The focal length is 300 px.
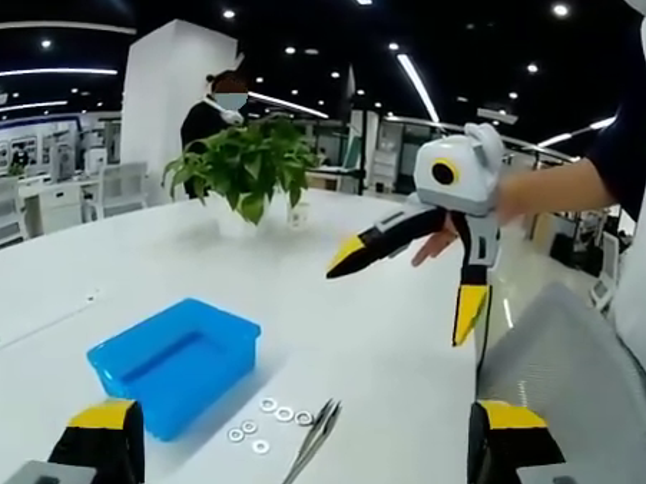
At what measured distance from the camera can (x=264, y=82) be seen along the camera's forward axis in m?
4.857

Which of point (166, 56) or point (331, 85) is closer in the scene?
point (166, 56)

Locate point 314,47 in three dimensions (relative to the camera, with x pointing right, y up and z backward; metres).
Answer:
(-0.079, 2.856, -3.777)

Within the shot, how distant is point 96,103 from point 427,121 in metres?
6.342

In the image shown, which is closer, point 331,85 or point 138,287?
point 138,287

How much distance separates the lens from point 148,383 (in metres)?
0.263

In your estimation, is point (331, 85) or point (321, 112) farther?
point (321, 112)

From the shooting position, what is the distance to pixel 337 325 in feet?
1.438

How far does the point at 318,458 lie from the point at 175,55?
3.625 meters

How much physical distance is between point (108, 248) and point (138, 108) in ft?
10.405

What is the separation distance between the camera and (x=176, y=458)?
0.186m

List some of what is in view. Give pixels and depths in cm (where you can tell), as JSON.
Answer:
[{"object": "grey mesh chair", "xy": [570, 383]}, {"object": "container", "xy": [178, 361], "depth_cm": 30.7}]

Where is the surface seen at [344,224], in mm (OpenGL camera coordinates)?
(77, 65, -1089)

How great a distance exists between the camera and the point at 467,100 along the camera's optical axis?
4699 mm

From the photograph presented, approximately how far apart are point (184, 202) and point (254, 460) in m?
1.248

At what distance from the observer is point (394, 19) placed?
9.440 feet

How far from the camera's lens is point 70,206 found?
1893 mm

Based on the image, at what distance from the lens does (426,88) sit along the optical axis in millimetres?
4598
